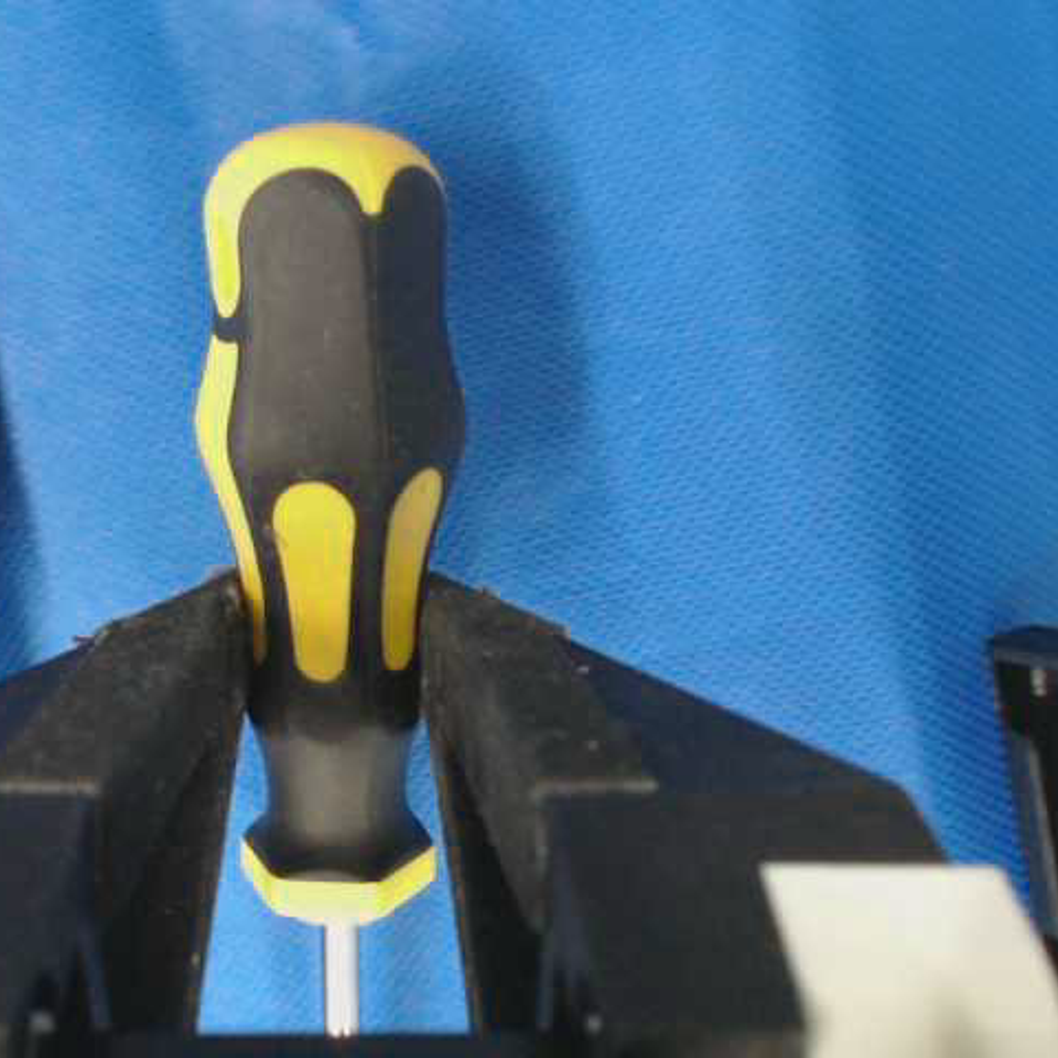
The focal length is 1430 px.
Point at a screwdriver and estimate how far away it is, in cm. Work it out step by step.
Location: (327, 419)
Endpoints: (303, 126), (373, 919)
Apparent span = √((373 - 303)² + (919 - 126)²) = 796 px
True span ≈ 7.7 cm
Depth = focal length × true span / apparent span = 1430 × 7.7 / 796 = 13.8 cm
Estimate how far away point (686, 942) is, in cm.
7.7
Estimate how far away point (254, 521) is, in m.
0.13
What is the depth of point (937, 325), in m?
0.17
